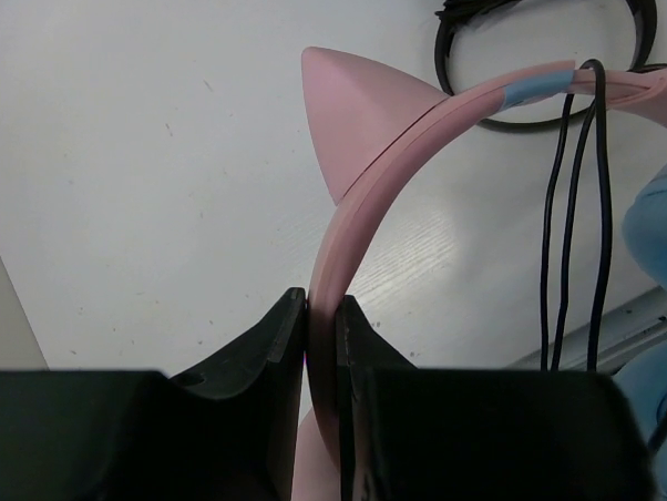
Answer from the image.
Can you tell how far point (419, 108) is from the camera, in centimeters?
12.4 centimeters from the camera.
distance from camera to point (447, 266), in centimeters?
36.4 centimeters, roughly.
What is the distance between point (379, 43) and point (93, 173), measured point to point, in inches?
It comes to 13.9 inches.
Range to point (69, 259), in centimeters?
The camera is 51.6 centimeters from point (69, 259).
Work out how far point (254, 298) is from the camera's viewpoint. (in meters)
0.429 meters or so.
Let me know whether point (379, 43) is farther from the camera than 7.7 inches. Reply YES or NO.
YES
